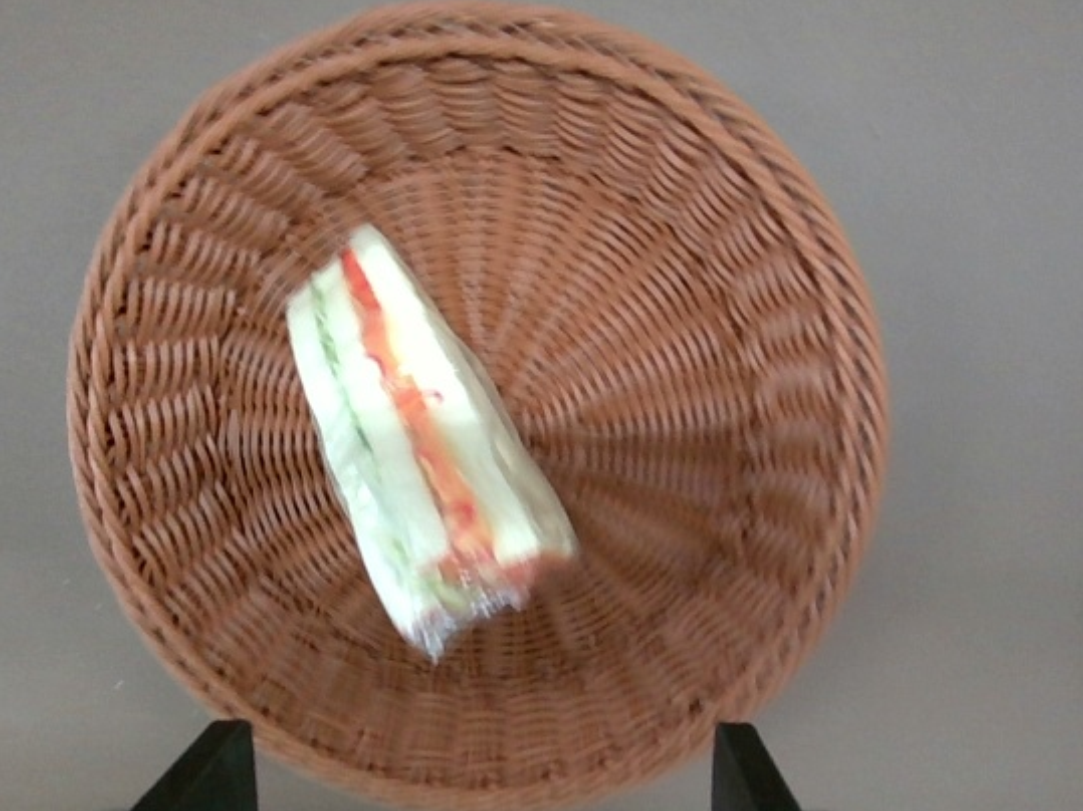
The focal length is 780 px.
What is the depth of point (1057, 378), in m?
0.331
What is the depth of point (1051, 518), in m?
0.343
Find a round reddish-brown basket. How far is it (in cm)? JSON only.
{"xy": [744, 294], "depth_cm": 29.7}
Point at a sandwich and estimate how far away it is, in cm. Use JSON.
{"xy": [426, 444], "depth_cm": 23.1}
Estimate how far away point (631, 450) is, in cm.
32.2
